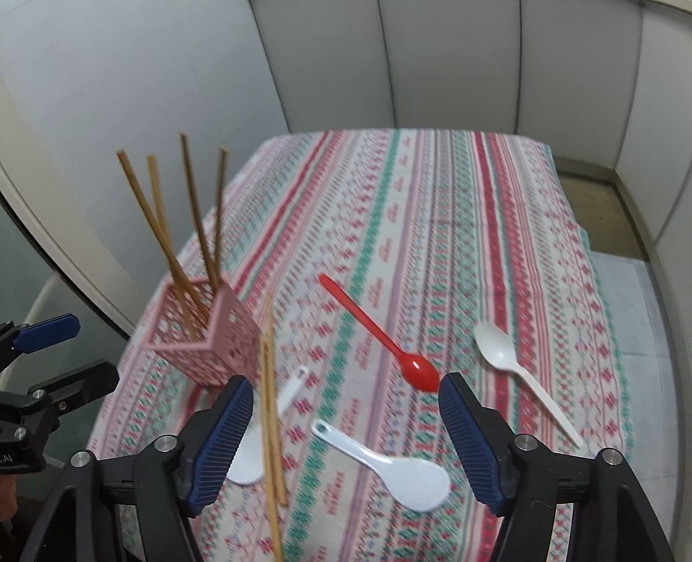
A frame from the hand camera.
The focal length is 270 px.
How much extra depth does the spot at pixel [252, 91] have over the spot at pixel [373, 214] (cm)? Use a full sentence.
Compared with the spot at pixel [373, 214], the spot at pixel [252, 91] is farther from the lens by 33.8 cm.

